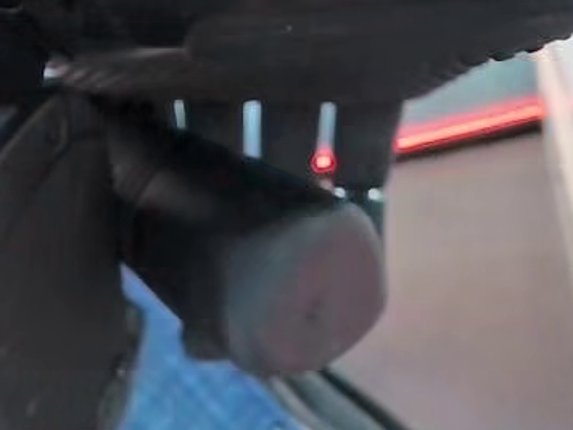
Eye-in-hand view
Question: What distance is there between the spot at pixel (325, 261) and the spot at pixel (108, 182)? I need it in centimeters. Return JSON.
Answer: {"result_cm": 3.6}

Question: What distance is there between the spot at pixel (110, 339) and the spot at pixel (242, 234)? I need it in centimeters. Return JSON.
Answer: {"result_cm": 2.9}

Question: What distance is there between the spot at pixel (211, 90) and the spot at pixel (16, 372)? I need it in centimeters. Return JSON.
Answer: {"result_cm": 4.6}

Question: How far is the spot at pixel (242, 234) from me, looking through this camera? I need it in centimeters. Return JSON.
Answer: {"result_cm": 7.2}

